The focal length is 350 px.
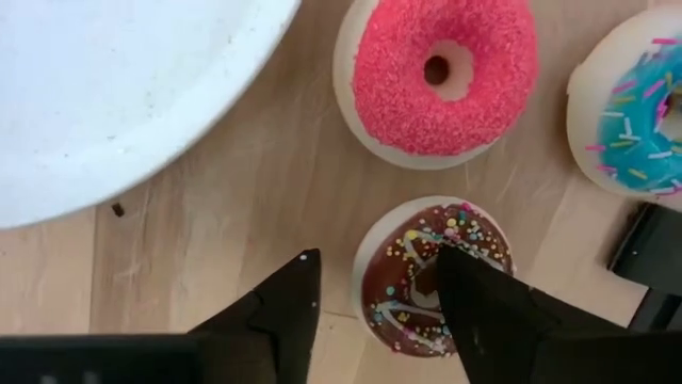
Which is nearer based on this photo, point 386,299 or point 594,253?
point 386,299

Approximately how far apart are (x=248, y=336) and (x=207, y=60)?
0.071 meters

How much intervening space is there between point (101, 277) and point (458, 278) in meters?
0.115

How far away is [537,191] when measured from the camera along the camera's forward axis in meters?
0.121

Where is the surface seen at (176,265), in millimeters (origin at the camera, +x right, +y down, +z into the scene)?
(-57, 24, 118)

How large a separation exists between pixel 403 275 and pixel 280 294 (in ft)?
0.140

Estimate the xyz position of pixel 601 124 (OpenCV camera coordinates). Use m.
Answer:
(0.071, -0.020, 0.094)

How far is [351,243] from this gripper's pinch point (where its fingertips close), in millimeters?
13

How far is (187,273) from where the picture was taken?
119 mm

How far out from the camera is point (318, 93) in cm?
10.4

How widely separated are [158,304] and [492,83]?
12.6 centimetres

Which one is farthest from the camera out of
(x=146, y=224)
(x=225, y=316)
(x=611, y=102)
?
(x=146, y=224)

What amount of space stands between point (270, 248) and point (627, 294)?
0.447ft

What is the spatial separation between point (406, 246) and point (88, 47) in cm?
10.1

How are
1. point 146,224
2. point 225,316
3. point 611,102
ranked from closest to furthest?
point 225,316, point 611,102, point 146,224

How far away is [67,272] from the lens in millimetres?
113

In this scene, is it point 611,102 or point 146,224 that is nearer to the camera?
point 611,102

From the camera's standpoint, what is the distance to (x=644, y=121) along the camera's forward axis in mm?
89

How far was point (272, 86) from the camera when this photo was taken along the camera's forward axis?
0.334ft

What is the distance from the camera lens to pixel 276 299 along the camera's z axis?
2.77 inches

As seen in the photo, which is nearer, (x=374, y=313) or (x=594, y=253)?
(x=374, y=313)

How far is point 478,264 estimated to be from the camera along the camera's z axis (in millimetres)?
88

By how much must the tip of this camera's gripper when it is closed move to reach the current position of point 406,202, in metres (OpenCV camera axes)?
(0.010, -0.017, 0.004)

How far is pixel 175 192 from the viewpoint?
11.0 centimetres

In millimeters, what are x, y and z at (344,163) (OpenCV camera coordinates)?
(0, -10, 112)

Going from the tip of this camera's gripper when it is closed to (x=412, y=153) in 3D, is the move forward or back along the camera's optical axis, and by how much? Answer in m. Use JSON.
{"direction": "back", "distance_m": 0.025}

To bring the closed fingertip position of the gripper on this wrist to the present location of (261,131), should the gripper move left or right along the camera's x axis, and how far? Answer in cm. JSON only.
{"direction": "left", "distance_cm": 3.5}
